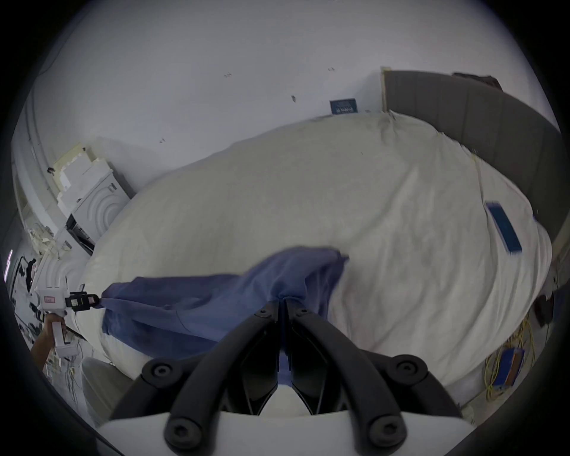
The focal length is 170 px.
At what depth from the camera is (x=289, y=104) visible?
33.91 inches

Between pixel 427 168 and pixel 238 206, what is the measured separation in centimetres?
52.3

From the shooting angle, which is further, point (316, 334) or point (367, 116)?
point (367, 116)

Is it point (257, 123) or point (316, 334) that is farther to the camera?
point (257, 123)

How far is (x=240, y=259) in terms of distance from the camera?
1.014 feet

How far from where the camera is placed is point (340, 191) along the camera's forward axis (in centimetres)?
36.3

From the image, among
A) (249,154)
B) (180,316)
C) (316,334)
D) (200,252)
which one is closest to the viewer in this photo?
(316,334)

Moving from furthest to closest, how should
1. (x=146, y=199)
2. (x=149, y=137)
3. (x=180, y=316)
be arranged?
(x=149, y=137) > (x=146, y=199) > (x=180, y=316)

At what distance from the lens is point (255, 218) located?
37.5 centimetres

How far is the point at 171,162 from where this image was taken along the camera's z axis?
1056 millimetres

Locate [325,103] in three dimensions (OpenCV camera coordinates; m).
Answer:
(0.255, -0.786, 0.854)

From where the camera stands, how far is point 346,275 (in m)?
0.239

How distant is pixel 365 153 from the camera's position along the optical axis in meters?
0.447

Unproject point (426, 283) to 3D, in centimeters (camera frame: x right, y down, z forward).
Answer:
(21.0, 8.1, 18.5)

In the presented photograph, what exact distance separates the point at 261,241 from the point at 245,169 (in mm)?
363

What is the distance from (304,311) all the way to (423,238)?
0.899ft

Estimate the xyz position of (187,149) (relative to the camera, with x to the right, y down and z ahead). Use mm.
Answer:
(-707, -571, 1008)

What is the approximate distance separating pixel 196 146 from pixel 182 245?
3.136 ft

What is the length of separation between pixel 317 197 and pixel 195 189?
48.7cm

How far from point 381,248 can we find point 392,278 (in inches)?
2.20

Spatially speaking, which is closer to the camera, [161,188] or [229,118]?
[161,188]

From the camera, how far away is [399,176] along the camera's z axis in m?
0.343

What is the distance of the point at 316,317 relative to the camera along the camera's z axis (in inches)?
3.15
